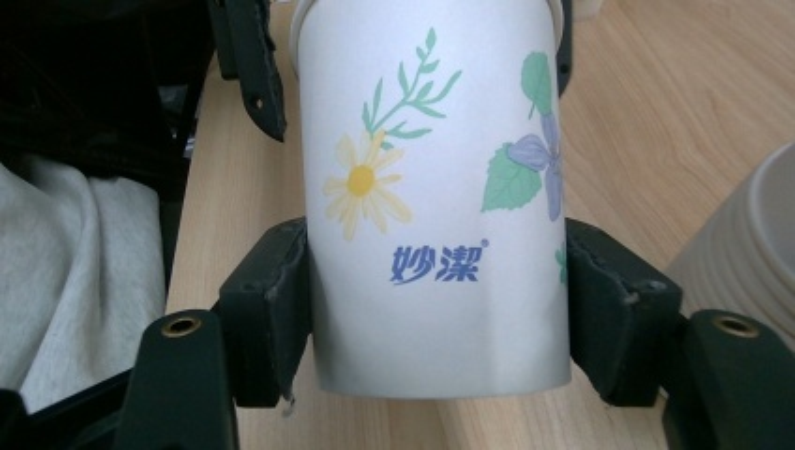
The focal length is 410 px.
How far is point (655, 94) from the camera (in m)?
0.266
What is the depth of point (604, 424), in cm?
16.7
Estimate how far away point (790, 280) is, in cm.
9.7
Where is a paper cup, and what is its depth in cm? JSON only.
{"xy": [428, 79], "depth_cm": 7.4}
